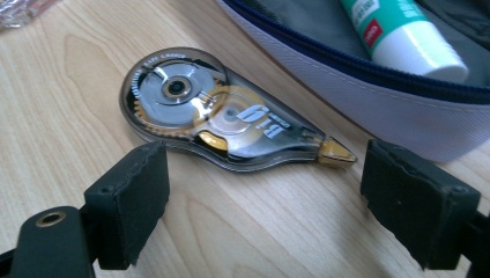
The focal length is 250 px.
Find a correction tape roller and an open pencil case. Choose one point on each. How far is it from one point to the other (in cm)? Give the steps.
Correction tape roller: pixel (225, 124), depth ~ 10.1 cm
Open pencil case: pixel (370, 109), depth ~ 9.6 cm
Difference across the image ~ 5.6 cm
Depth difference = 10.1 - 9.6 = 0.5 cm
Straight-line distance = sqrt(difference across the image**2 + depth difference**2) = sqrt(5.6**2 + 0.5**2) = 5.6 cm
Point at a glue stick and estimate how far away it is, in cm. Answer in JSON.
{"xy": [405, 35], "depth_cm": 10.0}
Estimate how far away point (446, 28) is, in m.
0.133
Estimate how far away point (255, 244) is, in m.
0.092
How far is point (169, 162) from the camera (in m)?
0.108
